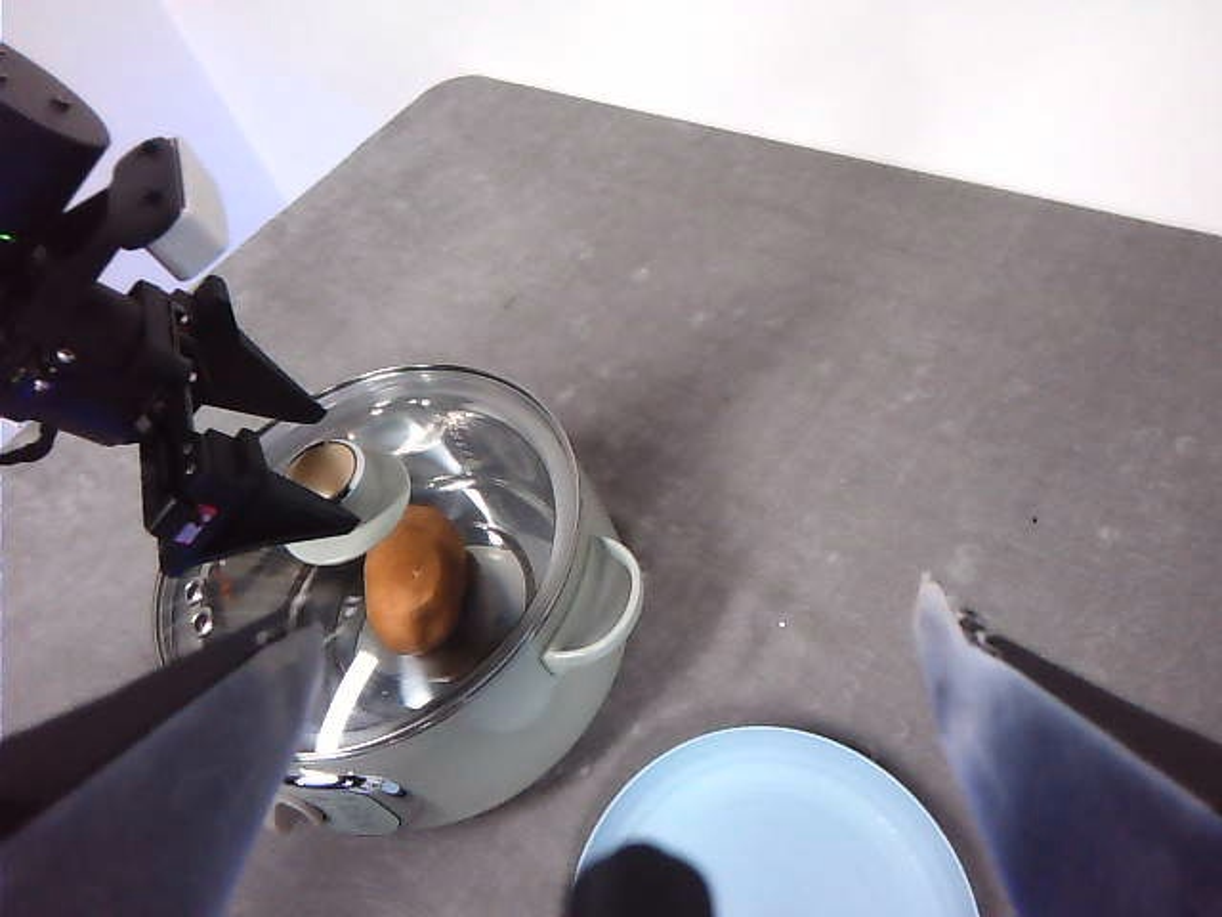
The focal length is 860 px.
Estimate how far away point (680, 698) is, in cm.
51.2
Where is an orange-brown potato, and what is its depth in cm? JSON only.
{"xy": [417, 564], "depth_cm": 48.4}
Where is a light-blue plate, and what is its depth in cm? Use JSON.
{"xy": [791, 822], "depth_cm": 45.4}
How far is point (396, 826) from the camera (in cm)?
43.4
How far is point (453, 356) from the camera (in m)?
0.725
